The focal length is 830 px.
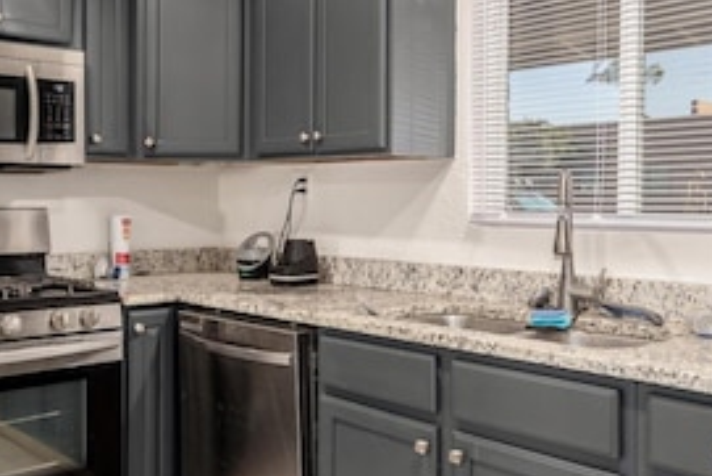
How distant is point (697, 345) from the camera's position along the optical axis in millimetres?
2159

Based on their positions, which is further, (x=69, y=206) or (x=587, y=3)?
(x=69, y=206)

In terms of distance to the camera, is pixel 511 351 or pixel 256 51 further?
pixel 256 51

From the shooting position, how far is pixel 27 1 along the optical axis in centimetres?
301

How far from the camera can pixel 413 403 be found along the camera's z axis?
2310 millimetres

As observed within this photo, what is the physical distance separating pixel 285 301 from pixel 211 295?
32 centimetres

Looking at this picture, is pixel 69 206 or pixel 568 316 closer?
pixel 568 316

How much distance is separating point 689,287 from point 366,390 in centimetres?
95

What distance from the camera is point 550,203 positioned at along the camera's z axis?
9.33ft

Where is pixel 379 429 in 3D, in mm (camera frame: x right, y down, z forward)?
(57, 546, 2410)

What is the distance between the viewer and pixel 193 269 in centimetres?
387

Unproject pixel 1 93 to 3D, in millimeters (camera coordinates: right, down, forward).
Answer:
(-1286, -522, 2863)

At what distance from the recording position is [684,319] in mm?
2448

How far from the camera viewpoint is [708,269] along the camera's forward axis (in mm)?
2441

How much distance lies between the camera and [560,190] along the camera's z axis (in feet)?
8.52

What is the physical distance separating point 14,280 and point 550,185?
6.58 feet

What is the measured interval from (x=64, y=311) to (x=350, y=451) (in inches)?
41.6

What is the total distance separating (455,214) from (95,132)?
1455 mm

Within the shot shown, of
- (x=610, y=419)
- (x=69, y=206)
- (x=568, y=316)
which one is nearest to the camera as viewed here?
(x=610, y=419)

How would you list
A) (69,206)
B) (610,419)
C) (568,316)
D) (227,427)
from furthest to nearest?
(69,206) → (227,427) → (568,316) → (610,419)

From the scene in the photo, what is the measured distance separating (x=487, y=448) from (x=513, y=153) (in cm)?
114

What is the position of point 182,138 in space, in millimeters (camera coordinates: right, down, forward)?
(-722, -412, 3352)

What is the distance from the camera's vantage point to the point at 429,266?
122 inches
